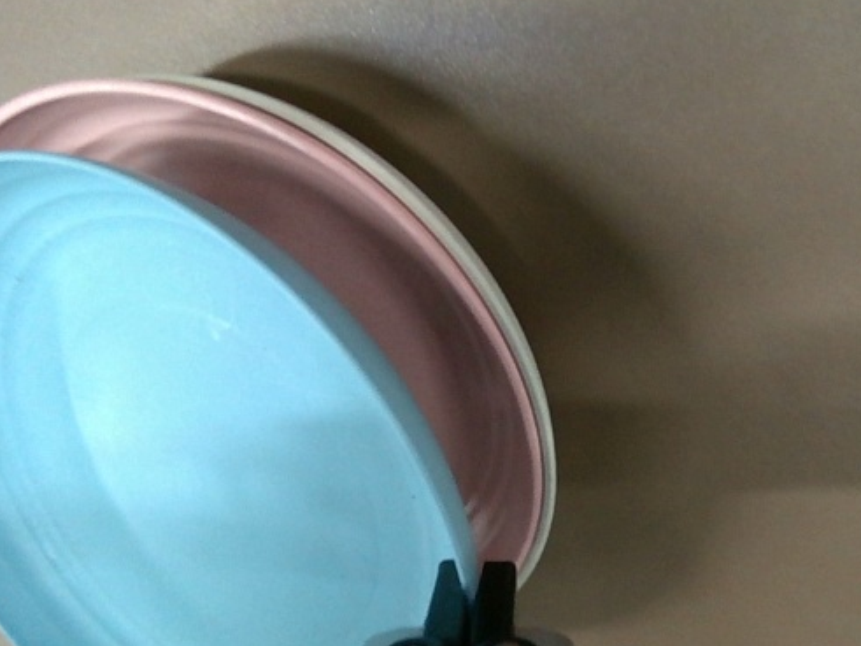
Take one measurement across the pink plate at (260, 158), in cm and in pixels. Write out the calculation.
Real span ≈ 14.8 cm
Opposite edges: (71, 82), (551, 451)
Apparent span = √((551 − 71)² + (451 − 82)²) = 605 px
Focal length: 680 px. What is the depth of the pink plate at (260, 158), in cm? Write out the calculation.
Depth = focal length × real span ÷ apparent span = 680 × 14.8 ÷ 605 = 16.6 cm
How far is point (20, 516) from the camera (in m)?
0.217
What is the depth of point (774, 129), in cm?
14.6
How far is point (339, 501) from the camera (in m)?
0.180
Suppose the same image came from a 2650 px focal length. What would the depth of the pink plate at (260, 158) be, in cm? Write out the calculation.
Depth = focal length × real span ÷ apparent span = 2650 × 14.8 ÷ 605 = 64.8 cm
